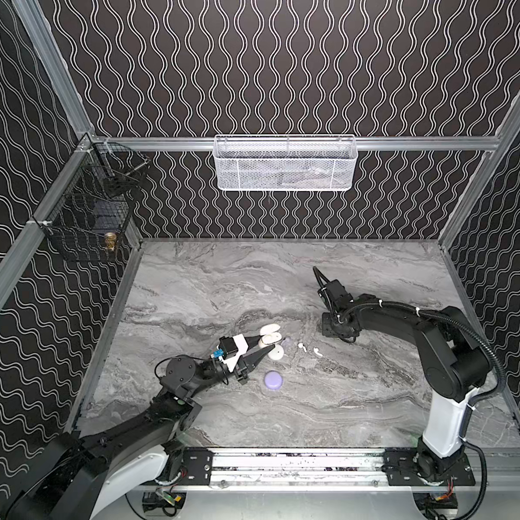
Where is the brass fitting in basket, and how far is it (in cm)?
(110, 237), 83.3 cm
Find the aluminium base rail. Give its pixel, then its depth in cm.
(302, 465), 77.2 cm
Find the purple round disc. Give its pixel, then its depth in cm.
(273, 379), 88.6 cm
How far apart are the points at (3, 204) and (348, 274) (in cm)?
94.7
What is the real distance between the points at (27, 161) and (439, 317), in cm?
90.7
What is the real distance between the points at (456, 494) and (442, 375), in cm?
43.7
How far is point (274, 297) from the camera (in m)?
1.065
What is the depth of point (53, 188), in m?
0.794
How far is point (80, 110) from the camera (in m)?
0.864
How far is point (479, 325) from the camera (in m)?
1.058
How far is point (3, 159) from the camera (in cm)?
65.3
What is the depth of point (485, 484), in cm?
70.2
